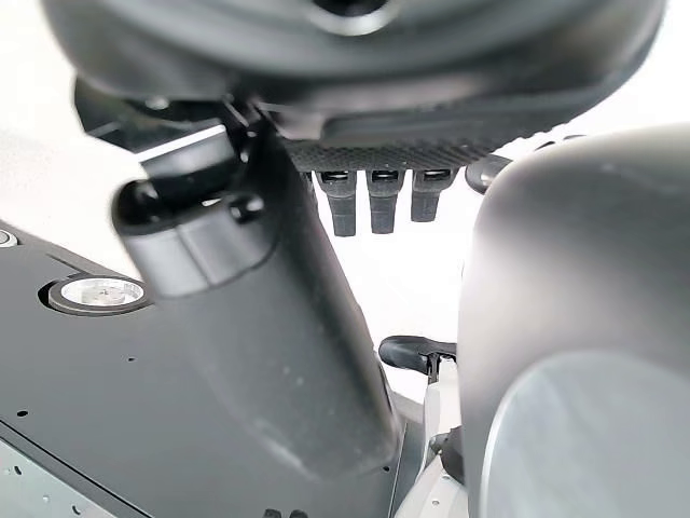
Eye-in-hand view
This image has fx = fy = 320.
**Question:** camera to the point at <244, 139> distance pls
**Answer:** 6.1 cm

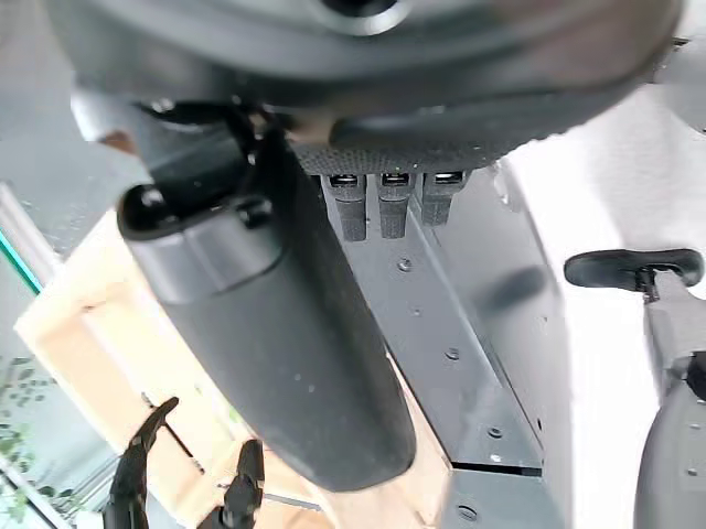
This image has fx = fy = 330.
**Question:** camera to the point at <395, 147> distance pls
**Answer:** 6.7 cm

